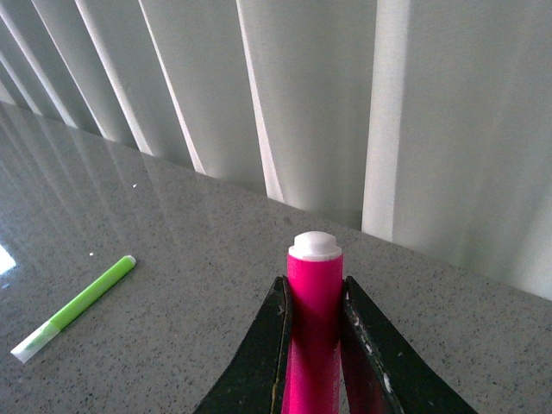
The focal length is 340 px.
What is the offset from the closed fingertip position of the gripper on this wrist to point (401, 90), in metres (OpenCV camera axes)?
(0.085, -0.113, 0.154)

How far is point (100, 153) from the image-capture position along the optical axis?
0.64 meters

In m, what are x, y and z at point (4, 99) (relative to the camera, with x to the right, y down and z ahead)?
(-0.785, -0.323, 0.984)

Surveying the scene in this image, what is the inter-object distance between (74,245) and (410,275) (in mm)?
404

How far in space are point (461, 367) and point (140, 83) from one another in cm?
53.0

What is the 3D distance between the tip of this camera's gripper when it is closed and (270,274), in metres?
0.26

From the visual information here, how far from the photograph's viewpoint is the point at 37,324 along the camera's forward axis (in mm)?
342

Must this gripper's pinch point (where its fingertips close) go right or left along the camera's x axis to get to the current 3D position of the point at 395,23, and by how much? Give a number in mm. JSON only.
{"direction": "right", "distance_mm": 71}

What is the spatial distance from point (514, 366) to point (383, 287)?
11.3 centimetres

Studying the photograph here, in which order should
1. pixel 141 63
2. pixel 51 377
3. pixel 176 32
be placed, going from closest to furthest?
pixel 51 377
pixel 176 32
pixel 141 63

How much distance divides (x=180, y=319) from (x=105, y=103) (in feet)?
1.59

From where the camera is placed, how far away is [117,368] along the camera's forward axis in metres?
0.29

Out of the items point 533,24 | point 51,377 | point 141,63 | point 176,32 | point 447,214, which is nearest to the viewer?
point 533,24

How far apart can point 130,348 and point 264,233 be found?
0.18 metres

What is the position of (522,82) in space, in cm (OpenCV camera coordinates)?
(19.5, -10.2, 27.0)

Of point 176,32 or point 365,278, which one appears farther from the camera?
point 176,32

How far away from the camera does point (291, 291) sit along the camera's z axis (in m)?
0.09

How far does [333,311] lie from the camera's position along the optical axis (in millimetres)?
86

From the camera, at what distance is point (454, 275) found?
1.074 ft

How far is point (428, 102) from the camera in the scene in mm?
265

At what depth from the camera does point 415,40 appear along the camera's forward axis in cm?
23.1

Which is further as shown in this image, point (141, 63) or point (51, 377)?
point (141, 63)

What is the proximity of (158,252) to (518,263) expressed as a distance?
14.92 inches

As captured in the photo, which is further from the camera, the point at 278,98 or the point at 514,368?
the point at 278,98

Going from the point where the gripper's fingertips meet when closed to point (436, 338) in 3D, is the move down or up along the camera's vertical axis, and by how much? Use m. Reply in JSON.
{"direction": "down", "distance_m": 0.082}

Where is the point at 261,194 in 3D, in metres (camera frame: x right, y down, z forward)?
(-0.021, -0.024, 0.499)

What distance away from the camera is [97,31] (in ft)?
1.58
